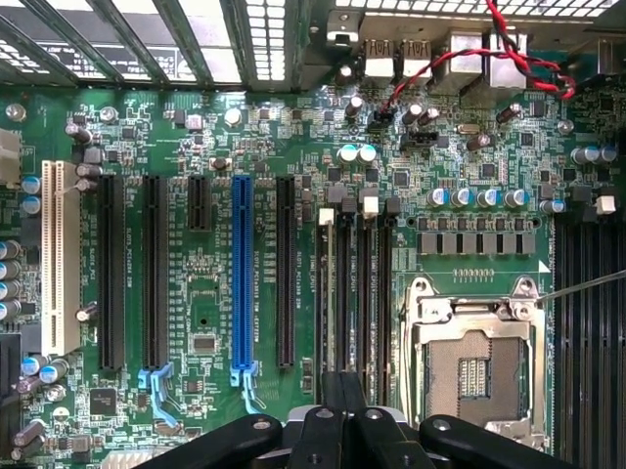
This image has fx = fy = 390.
Input: What's the depth of the spot at (52, 208) in this frame?
Output: Approx. 17 cm.
Input: How far is the spot at (368, 52) from me, looking through this camera?
Output: Approx. 18 cm.
Input: The spot at (132, 366) is how far from the camera?
Output: Approx. 18 cm.
Input: Quick one: depth of the spot at (566, 137)?
Output: Approx. 20 cm.
Input: How far from the camera would you say the spot at (433, 249) is?
Output: Approx. 19 cm.
Input: Camera distance of the spot at (31, 341)?
Output: Approx. 18 cm.
Input: How far is the spot at (152, 321) from me, looking through this camera?
Output: Approx. 18 cm.
Input: What's the as-the-crow-flies distance from the spot at (52, 208) to the spot at (31, 341)?
Output: Approx. 6 cm.
